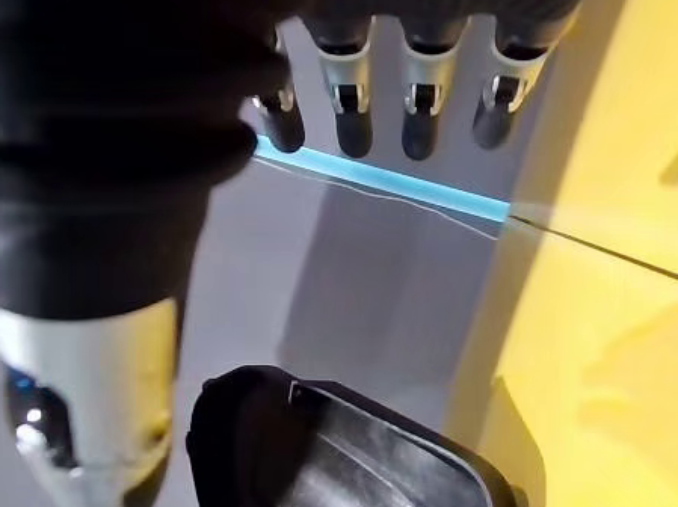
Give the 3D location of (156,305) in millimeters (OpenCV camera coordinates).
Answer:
(-24, 7, 64)

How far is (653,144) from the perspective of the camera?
221 mm

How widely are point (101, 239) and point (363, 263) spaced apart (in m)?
0.818

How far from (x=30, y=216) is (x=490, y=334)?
47.4 centimetres

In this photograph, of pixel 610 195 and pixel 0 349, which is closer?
pixel 0 349

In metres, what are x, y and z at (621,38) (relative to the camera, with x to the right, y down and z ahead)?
(0.194, -0.148, 0.321)

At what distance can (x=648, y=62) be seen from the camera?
25.5 cm

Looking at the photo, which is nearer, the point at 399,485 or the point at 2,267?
the point at 2,267

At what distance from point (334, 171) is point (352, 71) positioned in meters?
0.704

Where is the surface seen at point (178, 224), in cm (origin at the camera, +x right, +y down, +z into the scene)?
(-2.0, -0.4, 6.2)

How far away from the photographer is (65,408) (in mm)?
65

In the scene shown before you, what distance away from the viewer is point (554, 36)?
0.367 ft

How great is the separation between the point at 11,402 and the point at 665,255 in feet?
0.696

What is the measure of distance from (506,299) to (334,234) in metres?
0.468

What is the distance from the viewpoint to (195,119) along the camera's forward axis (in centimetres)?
5.9

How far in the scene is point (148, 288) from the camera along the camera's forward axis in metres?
0.062

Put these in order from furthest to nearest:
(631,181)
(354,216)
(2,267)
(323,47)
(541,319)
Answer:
(354,216), (541,319), (631,181), (323,47), (2,267)

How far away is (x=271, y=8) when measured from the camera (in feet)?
0.206

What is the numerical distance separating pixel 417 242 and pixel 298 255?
0.732 ft

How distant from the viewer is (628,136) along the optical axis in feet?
0.835

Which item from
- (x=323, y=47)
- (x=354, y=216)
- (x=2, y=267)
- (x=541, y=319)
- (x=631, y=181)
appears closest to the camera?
(x=2, y=267)

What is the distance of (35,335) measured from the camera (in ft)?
0.197
